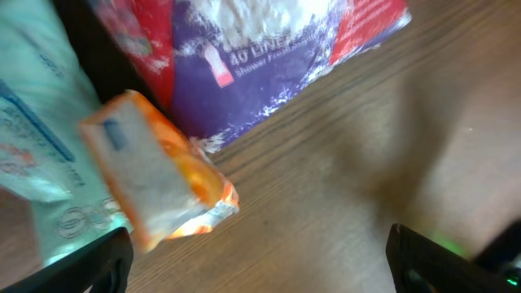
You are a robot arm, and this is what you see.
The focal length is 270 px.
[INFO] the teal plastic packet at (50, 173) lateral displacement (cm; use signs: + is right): -8.7
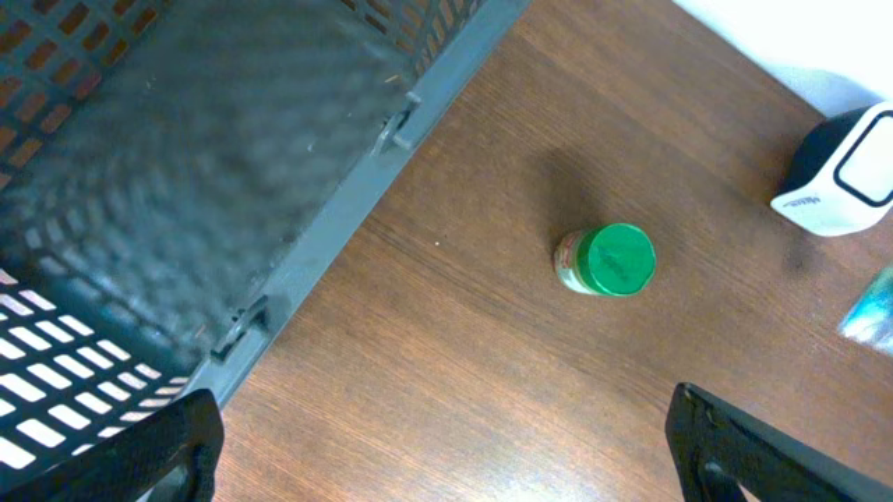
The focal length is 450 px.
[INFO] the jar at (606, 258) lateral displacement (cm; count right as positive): +14.2
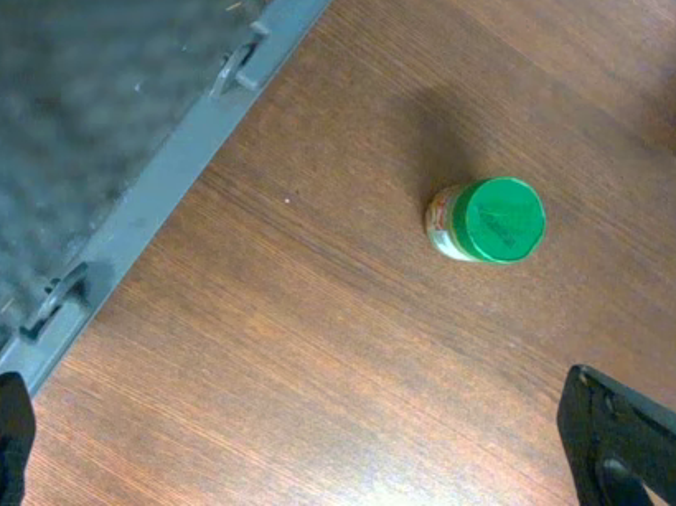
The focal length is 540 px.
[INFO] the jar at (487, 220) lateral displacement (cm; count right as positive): +14.2
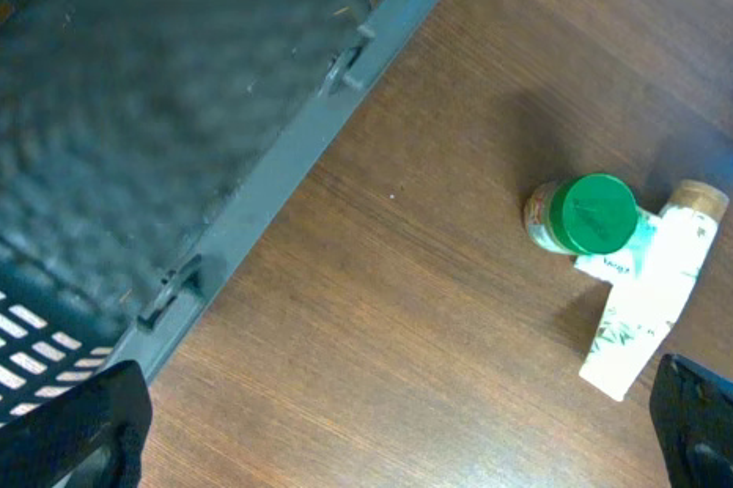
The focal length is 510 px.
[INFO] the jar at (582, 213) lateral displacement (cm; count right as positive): +14.2
